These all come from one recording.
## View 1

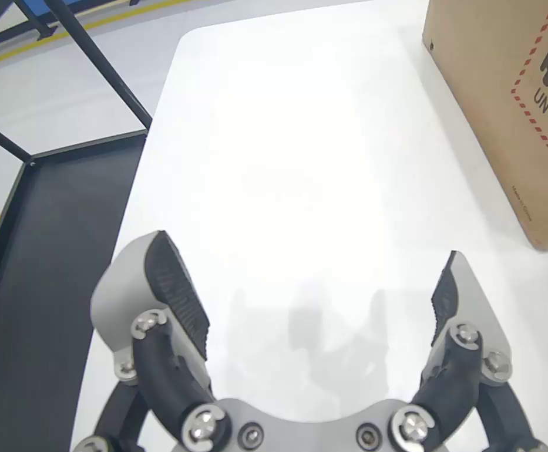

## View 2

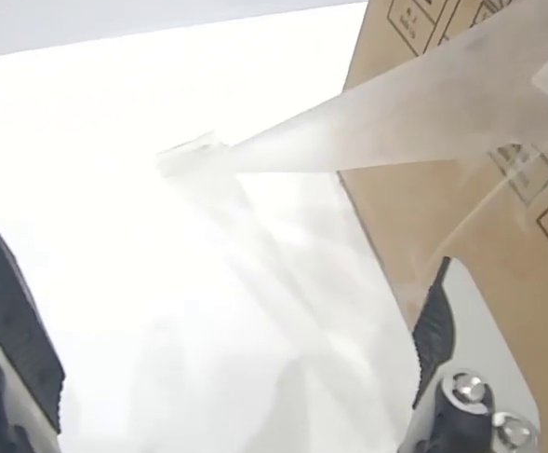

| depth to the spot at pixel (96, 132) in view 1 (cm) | 146.0 |
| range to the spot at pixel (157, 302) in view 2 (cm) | 22.8 |
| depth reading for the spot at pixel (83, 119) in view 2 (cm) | 29.6 |
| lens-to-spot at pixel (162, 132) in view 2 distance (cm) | 29.8 |
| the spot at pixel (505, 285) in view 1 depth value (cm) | 19.3 |
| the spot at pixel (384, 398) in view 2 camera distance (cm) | 21.5 |
